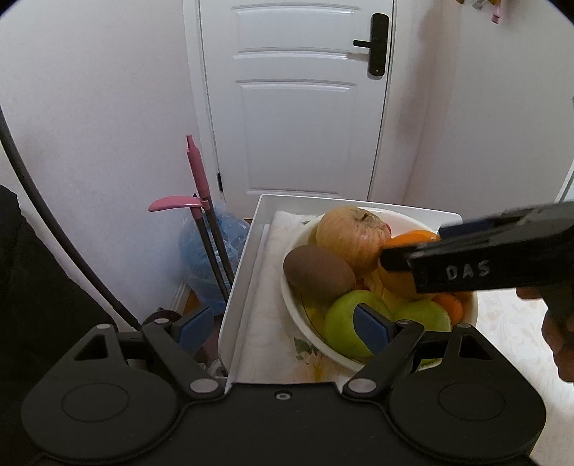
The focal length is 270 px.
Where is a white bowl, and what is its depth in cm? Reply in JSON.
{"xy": [401, 224], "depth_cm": 29.7}
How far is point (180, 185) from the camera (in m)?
1.04
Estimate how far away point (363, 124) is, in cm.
103.8
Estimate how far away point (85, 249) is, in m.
0.53
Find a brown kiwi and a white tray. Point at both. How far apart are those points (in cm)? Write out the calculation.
Brown kiwi: pixel (318, 272), depth: about 20.8 cm
White tray: pixel (232, 335), depth: about 20.7 cm
Difference in the image plane: about 8.6 cm
Depth difference = 20.8 - 20.7 = 0.1 cm
Distance = sqrt(difference in the image plane^2 + depth difference^2) = sqrt(8.6^2 + 0.1^2) = 8.6 cm
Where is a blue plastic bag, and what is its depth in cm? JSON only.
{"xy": [198, 274], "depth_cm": 88.1}
